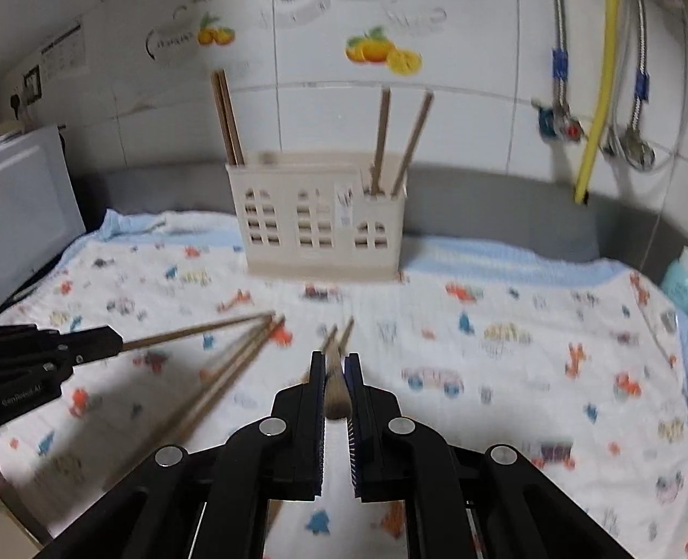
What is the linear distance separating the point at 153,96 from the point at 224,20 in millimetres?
182

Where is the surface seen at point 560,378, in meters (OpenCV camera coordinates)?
(0.214, 0.097, 0.267)

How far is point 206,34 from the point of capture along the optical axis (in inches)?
14.47

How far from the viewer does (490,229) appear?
0.45m

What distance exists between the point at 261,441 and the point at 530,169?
0.49m

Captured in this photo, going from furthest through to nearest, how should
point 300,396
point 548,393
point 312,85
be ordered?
point 312,85 → point 548,393 → point 300,396

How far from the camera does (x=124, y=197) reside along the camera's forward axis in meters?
0.53

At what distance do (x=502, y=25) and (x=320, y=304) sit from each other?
1.423 ft

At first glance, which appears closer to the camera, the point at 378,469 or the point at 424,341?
the point at 378,469

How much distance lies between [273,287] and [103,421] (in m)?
0.25

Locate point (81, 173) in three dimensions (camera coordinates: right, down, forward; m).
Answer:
(-0.578, -0.237, 0.540)

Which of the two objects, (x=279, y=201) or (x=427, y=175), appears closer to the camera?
(x=279, y=201)

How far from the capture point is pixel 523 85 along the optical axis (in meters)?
0.34

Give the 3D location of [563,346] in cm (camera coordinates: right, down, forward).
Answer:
(23.9, 7.2, 29.9)

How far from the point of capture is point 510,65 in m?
0.33

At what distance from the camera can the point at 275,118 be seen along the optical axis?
43.9 cm

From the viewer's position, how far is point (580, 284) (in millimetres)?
389

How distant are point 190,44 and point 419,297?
0.50m

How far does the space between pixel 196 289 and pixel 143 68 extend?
401mm

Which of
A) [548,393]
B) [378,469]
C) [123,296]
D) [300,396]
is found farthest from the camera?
[123,296]

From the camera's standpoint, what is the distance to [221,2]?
33.5cm

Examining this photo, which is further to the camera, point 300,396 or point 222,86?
point 222,86

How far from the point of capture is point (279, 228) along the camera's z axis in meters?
0.37
